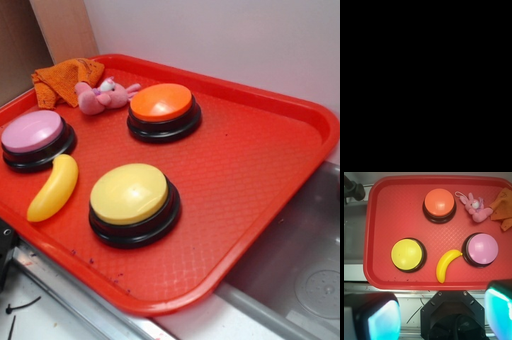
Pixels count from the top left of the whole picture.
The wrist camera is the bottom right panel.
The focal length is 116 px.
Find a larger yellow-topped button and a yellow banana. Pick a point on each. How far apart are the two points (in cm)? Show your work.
Larger yellow-topped button: pixel (407, 254), depth ≈ 25.9 cm
Yellow banana: pixel (445, 265), depth ≈ 27.8 cm
Offset in the image plane ≈ 9.1 cm
Depth offset = 27.8 - 25.9 = 1.9 cm
Distance = √(offset in the image plane² + depth offset²) = √(9.1² + 1.9²) = 9.3 cm
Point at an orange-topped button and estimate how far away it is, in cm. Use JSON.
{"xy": [439, 203], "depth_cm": 27.1}
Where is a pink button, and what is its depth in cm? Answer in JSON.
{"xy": [482, 248], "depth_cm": 26.2}
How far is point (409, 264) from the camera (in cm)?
26.0
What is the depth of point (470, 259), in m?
0.269
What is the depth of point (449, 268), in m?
0.295
